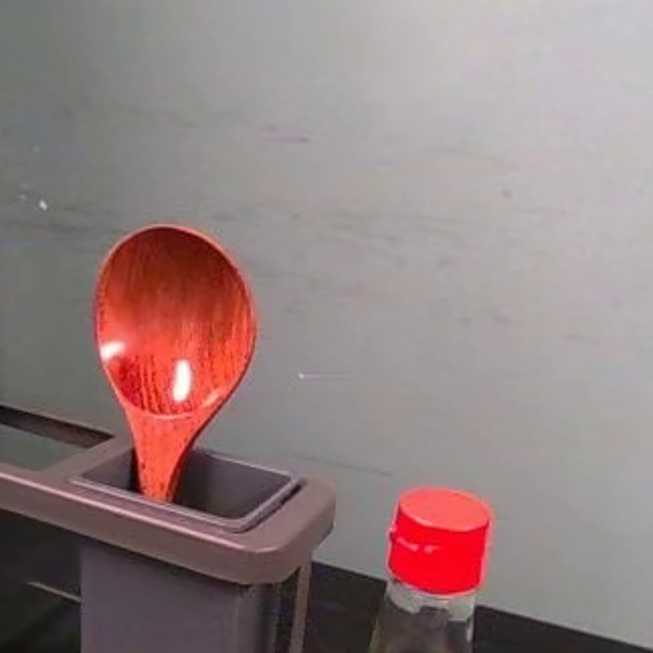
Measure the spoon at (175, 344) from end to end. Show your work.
Actual size: about 9.2 cm
Edge pixels: (175, 227), (175, 492)
Size in the image = 492 - 227 = 265 px
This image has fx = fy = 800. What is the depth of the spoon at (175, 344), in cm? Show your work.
Depth = focal length * actual size / size in the image = 800 * 9.2 / 265 = 27.8 cm
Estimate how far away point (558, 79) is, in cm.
68.2
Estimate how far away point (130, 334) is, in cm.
28.5
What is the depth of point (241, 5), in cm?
75.3
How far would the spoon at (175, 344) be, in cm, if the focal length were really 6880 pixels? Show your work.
Depth = focal length * actual size / size in the image = 6880 * 9.2 / 265 = 238.9 cm
